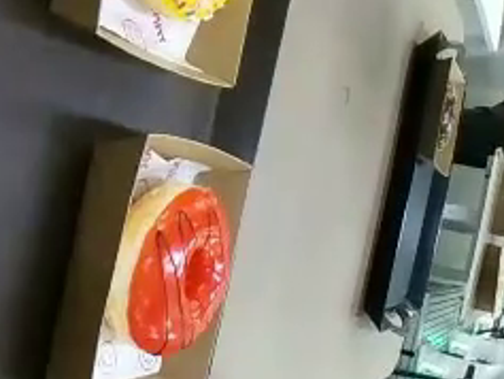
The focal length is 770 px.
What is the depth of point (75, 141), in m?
0.354
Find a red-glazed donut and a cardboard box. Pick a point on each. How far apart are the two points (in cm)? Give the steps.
Red-glazed donut: at (173, 269), depth ≈ 39.4 cm
Cardboard box: at (215, 52), depth ≈ 40.6 cm
Gap in the image plane ≈ 11.7 cm
Depth gap = 40.6 - 39.4 = 1.2 cm
Total distance = √(gap in the image plane² + depth gap²) = √(11.7² + 1.2²) = 11.8 cm
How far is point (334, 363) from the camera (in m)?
0.906
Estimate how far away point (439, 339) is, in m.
2.895
